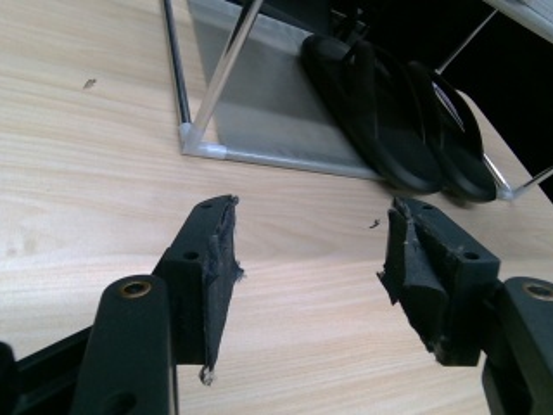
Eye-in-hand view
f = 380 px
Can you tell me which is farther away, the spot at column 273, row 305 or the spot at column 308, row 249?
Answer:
The spot at column 308, row 249
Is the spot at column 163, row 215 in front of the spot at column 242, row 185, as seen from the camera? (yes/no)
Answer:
Yes
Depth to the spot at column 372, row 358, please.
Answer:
265 millimetres
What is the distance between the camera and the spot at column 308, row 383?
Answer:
233 millimetres
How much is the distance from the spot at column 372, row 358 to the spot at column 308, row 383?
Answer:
58 millimetres
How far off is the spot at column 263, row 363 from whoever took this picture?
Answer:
226 millimetres
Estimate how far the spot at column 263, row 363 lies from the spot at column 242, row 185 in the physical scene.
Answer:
138 millimetres
